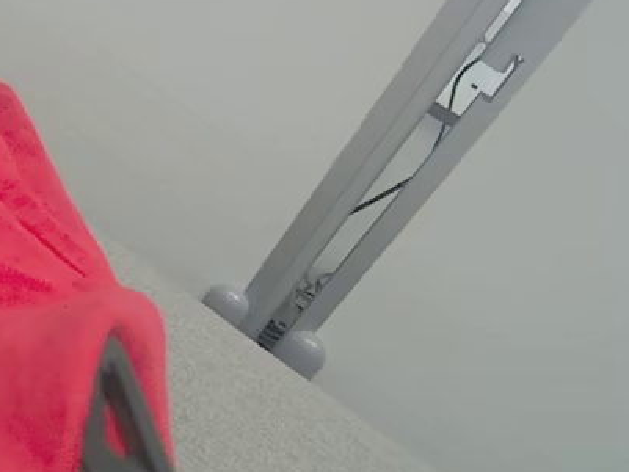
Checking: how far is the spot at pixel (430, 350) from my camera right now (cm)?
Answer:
66.6
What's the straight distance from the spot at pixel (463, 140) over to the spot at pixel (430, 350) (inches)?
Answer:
6.6
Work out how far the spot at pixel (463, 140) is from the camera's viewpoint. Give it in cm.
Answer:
61.2
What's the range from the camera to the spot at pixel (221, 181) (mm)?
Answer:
643
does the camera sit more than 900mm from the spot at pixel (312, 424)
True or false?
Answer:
false
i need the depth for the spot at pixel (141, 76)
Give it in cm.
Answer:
62.1
